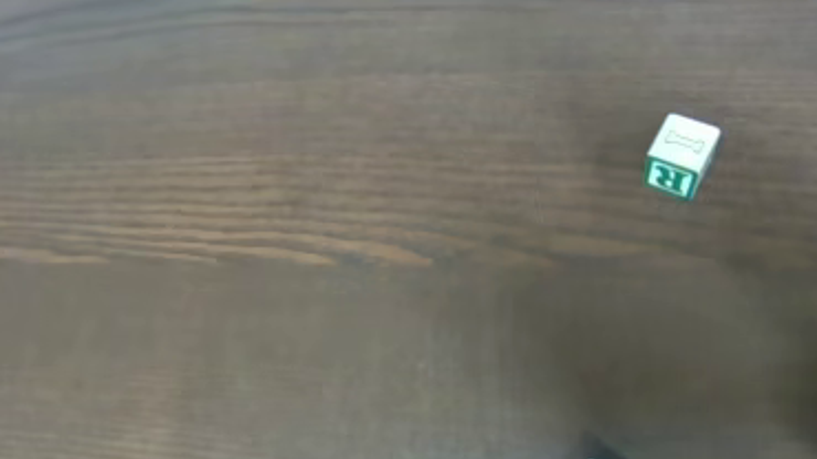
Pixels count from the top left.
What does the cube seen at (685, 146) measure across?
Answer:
My estimate is 31 millimetres.
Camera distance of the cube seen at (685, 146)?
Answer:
386 millimetres or so.
